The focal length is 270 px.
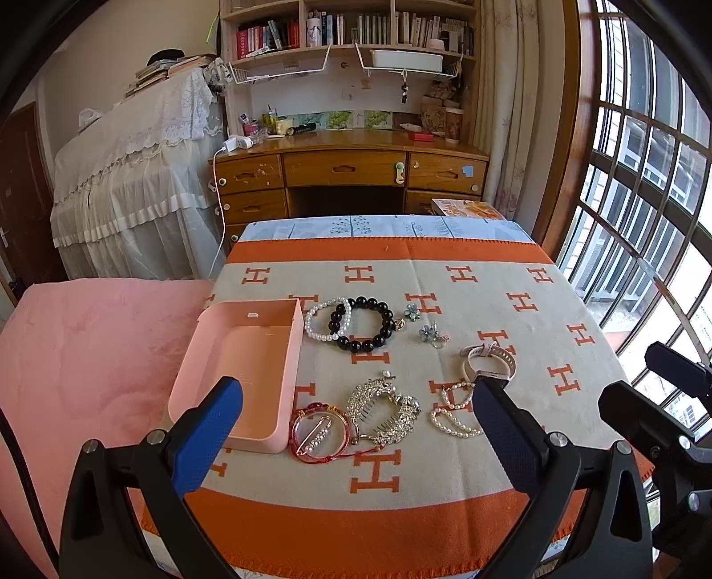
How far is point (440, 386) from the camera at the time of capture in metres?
0.292

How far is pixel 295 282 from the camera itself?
16.95 inches

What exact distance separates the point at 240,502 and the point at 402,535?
0.155 metres

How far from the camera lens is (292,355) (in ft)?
0.953

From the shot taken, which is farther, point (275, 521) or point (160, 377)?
point (160, 377)

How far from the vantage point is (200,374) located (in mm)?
293

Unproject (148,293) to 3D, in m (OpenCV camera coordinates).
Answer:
(-0.585, -0.026, 0.619)

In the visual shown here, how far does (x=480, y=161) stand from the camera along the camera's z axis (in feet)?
3.004

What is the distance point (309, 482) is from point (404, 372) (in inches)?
6.37

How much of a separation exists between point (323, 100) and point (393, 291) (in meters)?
1.365

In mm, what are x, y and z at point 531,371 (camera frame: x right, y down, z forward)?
(230, 89, 294)

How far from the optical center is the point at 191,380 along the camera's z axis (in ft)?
0.893

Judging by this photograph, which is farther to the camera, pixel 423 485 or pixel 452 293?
pixel 452 293

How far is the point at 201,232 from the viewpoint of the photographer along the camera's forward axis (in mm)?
1125

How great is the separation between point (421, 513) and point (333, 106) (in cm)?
164.8

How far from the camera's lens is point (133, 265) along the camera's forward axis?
1.154 meters

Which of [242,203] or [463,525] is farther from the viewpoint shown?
[242,203]
